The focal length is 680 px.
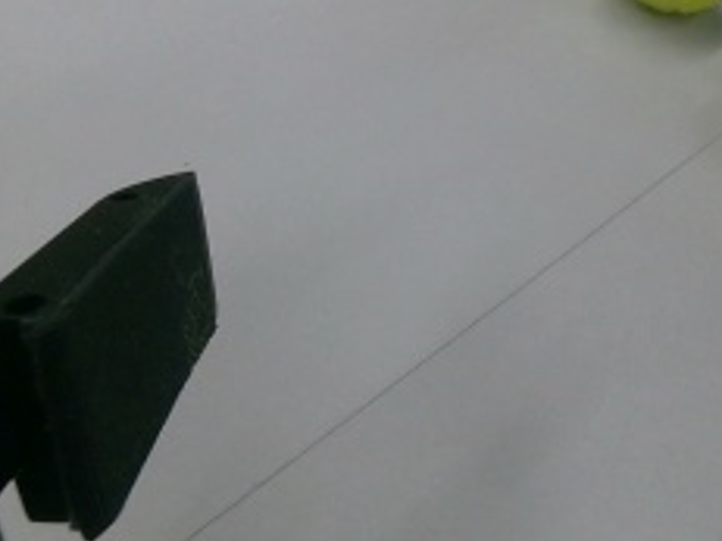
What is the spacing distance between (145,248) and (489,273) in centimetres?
15.4

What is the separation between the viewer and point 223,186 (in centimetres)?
24.6

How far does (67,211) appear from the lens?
238 mm

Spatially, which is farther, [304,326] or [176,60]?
[176,60]

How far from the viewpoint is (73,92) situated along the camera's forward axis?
0.907ft

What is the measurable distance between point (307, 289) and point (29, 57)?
0.540ft

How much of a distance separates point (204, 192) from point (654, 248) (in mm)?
159

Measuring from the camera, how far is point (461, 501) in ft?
0.578

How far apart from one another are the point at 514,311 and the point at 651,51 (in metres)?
0.171

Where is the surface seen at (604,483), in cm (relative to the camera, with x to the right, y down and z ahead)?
(6.7, 5.8, 17.8)

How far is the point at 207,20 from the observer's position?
309 millimetres

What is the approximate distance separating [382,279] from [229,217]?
57 mm

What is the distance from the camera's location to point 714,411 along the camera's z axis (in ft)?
0.629

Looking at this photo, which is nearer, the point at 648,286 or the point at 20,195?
the point at 648,286

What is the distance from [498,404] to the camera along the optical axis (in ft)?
0.634

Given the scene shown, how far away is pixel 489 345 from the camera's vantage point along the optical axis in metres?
0.206

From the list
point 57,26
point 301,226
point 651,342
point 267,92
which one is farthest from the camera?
point 57,26

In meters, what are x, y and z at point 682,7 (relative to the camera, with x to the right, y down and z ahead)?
(0.154, -0.126, 0.306)

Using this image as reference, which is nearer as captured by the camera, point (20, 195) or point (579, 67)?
point (20, 195)

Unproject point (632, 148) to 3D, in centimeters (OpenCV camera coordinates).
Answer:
(11.0, -4.9, 26.2)

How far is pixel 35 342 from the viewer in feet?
0.226

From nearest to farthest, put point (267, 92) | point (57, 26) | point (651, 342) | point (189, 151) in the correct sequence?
point (651, 342) < point (189, 151) < point (267, 92) < point (57, 26)

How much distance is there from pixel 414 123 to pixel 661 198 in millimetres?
100
